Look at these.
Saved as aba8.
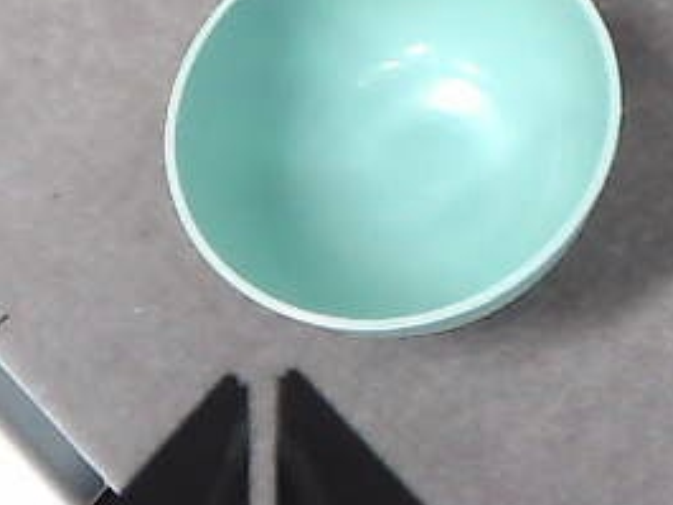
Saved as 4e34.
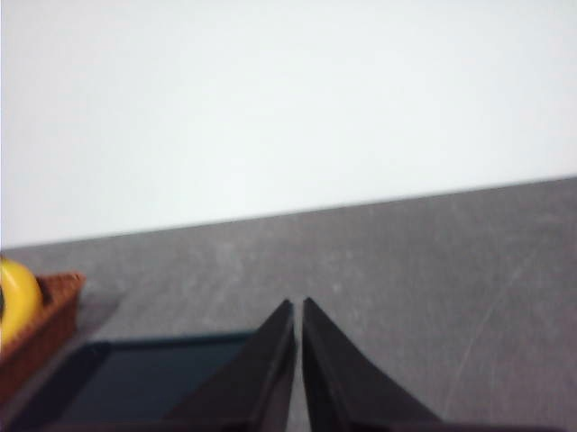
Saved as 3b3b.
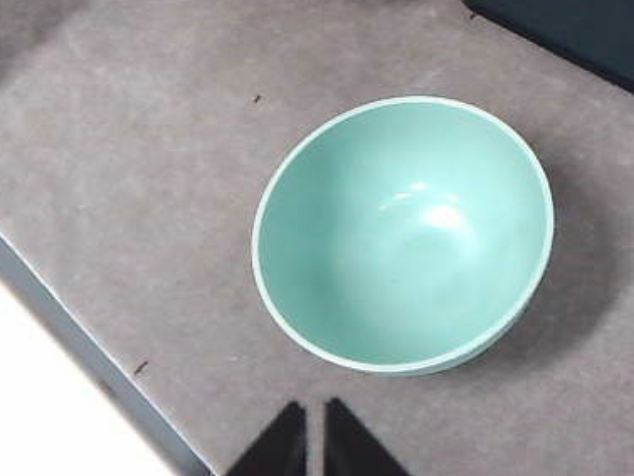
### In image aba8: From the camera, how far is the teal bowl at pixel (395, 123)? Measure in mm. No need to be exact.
350 mm

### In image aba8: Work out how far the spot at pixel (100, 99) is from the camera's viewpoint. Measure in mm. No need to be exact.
386 mm

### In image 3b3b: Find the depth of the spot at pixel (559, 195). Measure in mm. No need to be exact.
342 mm

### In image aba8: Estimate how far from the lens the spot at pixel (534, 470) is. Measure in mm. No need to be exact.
313 mm

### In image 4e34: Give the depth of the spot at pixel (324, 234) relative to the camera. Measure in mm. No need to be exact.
673 mm

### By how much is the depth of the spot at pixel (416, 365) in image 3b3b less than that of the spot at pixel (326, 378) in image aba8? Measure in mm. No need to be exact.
59 mm

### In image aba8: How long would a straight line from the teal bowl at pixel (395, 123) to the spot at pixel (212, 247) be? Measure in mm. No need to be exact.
89 mm

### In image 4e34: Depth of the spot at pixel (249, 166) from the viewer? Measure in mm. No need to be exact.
757 mm

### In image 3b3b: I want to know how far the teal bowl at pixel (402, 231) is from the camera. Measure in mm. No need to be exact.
351 mm

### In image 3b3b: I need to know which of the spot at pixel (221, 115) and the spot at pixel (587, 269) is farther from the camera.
The spot at pixel (221, 115)

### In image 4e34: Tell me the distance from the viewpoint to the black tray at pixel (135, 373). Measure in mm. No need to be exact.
429 mm

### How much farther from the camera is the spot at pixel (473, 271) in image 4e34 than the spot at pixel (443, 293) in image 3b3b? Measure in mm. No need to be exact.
164 mm

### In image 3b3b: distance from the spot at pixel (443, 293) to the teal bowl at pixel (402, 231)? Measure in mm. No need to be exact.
36 mm

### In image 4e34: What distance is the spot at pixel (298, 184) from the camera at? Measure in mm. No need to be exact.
759 mm

